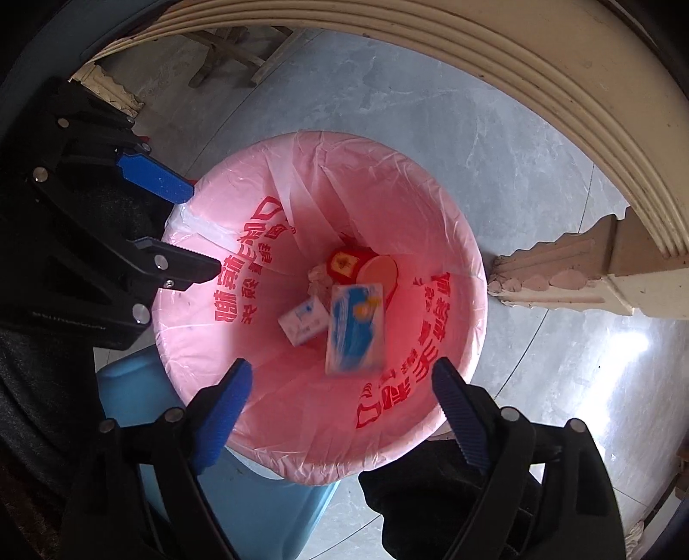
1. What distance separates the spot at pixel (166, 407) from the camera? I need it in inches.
~9.3 inches
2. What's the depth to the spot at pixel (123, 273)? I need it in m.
~0.067 meters
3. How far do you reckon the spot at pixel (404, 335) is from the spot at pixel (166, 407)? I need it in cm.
~29.3 centimeters
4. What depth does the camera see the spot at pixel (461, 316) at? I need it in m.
~0.165 meters
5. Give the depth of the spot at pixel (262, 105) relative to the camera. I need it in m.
~0.475 meters
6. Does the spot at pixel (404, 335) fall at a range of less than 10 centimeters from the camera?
no
